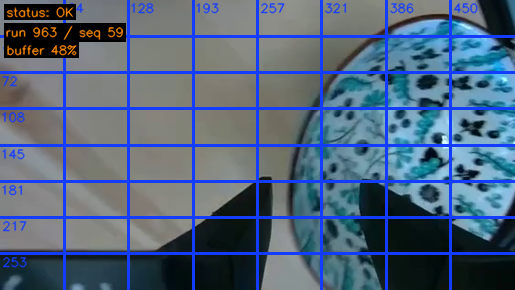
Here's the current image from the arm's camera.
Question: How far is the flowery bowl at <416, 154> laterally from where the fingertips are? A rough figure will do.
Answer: 6 centimetres right.

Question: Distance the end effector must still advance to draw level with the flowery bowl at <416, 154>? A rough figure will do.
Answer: 6 centimetres in the pointing direction.

